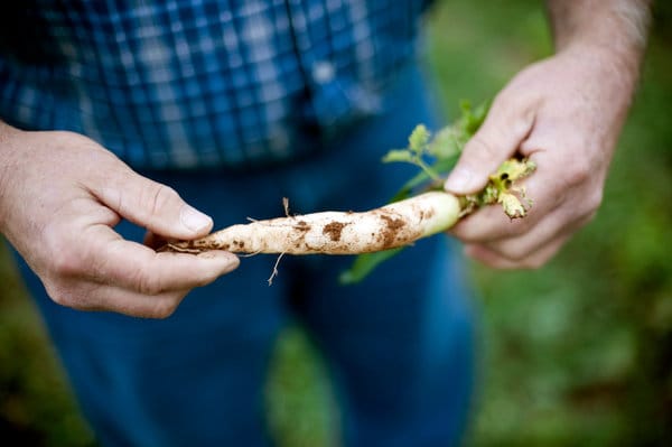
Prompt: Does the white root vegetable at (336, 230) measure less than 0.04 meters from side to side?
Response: Yes.

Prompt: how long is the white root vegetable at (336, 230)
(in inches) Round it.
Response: ~7 inches.

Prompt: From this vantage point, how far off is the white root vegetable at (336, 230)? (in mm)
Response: ~432 millimeters.

